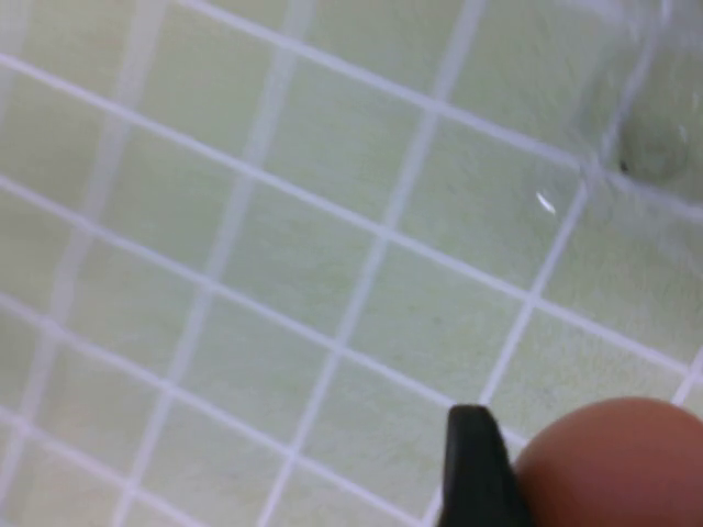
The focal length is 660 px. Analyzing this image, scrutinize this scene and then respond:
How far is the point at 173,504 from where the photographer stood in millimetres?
242

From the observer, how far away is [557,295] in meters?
0.208

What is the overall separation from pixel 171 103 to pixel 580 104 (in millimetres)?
135

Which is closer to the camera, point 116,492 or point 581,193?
point 581,193

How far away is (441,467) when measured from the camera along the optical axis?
220 mm

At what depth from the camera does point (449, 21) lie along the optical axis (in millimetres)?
209

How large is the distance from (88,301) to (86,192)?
0.129 feet

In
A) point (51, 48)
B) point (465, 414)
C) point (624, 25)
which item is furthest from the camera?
point (51, 48)

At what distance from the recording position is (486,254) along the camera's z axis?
0.691 feet

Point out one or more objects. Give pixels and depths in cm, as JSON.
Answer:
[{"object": "egg", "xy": [620, 466], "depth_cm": 10.8}]

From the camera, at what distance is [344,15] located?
0.216m

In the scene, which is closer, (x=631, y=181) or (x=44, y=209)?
(x=631, y=181)

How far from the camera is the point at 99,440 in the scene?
0.247 m

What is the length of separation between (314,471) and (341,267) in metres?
0.071

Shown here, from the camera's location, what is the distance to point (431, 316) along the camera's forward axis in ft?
0.711

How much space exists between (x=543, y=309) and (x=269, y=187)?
9.8cm

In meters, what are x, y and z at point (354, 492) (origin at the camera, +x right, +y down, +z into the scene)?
(0.002, 0.073, 0.228)

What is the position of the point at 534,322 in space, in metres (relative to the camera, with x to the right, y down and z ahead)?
(0.058, 0.014, 0.210)
